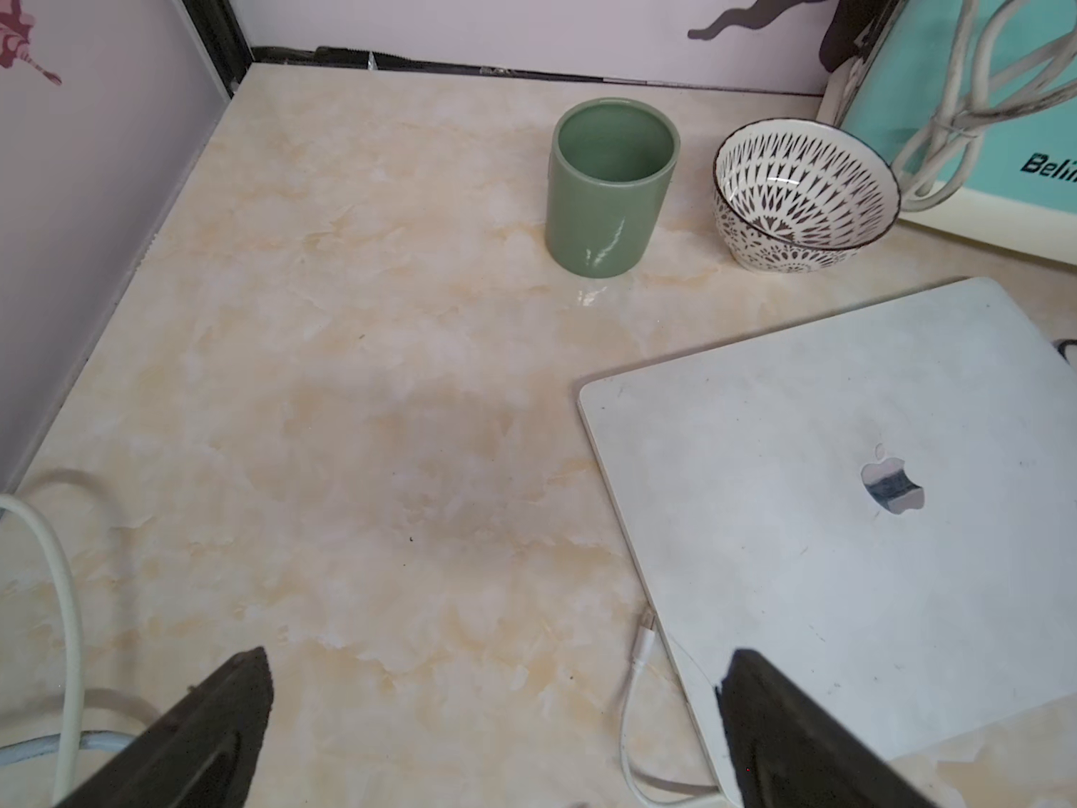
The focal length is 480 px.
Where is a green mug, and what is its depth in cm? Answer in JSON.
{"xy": [613, 150], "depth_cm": 33.7}
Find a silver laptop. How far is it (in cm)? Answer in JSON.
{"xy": [889, 501], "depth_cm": 26.5}
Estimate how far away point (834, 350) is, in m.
0.305
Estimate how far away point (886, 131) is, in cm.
32.2
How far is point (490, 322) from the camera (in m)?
0.339
